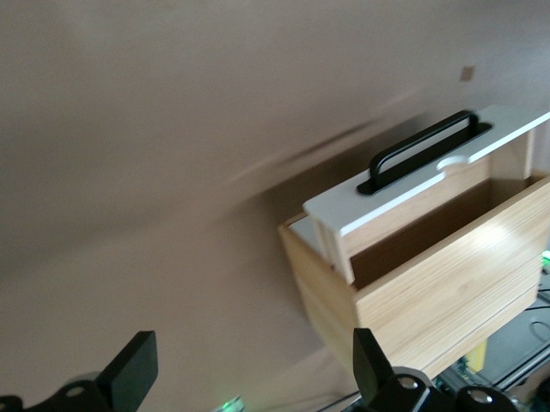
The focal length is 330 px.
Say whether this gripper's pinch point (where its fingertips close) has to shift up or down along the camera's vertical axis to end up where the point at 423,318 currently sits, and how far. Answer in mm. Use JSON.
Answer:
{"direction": "down", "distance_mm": 79}

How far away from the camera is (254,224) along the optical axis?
1.697 ft

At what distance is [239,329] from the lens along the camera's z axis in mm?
585

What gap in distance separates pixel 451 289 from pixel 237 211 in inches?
12.28

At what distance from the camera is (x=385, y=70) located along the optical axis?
0.512m

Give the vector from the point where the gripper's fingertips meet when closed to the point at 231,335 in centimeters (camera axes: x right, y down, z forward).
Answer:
(-7.1, 15.8, 41.9)

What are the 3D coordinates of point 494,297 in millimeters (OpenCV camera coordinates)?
(327, 132, 498)

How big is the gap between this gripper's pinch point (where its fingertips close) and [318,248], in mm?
304

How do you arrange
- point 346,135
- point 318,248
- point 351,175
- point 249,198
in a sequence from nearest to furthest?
1. point 318,248
2. point 249,198
3. point 346,135
4. point 351,175

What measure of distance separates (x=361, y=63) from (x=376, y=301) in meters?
0.341

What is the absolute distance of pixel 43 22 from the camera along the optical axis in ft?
1.063

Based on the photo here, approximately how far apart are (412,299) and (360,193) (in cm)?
14.9

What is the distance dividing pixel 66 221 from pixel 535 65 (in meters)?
0.865

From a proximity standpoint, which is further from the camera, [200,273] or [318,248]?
[200,273]

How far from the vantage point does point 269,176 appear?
1.627 ft

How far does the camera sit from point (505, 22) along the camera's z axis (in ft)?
1.903

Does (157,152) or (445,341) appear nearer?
(157,152)

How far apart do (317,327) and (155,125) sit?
43.5cm

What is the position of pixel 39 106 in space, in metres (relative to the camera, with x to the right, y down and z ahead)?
(-0.251, -0.109, 0.347)

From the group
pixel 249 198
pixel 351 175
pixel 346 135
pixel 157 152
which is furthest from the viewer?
pixel 351 175

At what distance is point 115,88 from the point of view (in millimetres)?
370

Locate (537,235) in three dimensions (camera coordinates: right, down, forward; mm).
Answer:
(377, 38, 479)

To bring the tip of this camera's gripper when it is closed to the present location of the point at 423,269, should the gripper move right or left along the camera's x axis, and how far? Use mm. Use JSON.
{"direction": "right", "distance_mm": 182}

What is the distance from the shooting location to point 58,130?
362mm

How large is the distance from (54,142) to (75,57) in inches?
3.73

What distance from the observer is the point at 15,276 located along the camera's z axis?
399mm

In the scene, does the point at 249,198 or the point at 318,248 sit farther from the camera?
the point at 249,198
